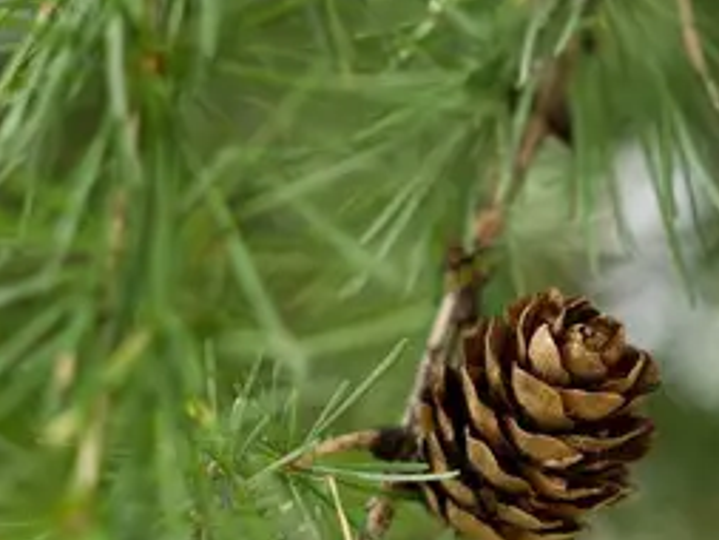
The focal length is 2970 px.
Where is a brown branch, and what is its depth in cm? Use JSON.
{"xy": [458, 302], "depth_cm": 32.3}
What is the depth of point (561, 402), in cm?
30.5
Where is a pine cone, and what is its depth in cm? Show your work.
Position in the image: (535, 424)
Edges: (470, 535), (601, 314)
Span in pixels = sqrt((601 - 470)^2 + (535 - 314)^2) = 257 px
Real span: about 2.6 cm
Depth = focal length * real span / span in pixels = 2970 * 2.6 / 257 = 30.0 cm
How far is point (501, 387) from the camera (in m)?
0.300
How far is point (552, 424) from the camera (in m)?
0.305
